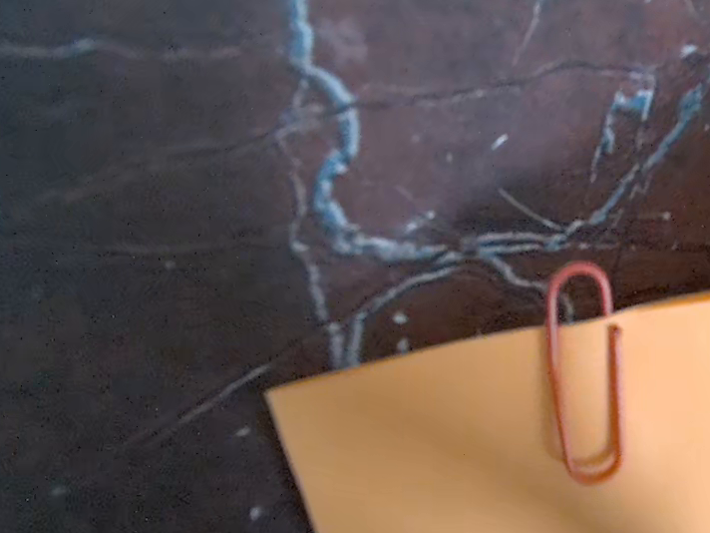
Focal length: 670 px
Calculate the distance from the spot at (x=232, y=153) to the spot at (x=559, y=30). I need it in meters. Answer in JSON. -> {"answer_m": 0.044}
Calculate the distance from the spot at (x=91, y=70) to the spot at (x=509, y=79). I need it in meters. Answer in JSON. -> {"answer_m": 0.047}
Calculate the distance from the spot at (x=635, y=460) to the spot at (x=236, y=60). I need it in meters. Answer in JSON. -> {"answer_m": 0.066}
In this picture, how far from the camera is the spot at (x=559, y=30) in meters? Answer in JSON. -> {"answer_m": 0.086}
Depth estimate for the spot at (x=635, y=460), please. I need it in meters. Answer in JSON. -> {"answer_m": 0.080}
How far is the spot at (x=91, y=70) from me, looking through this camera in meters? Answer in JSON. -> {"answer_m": 0.078}
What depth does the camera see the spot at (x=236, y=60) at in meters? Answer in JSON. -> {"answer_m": 0.080}
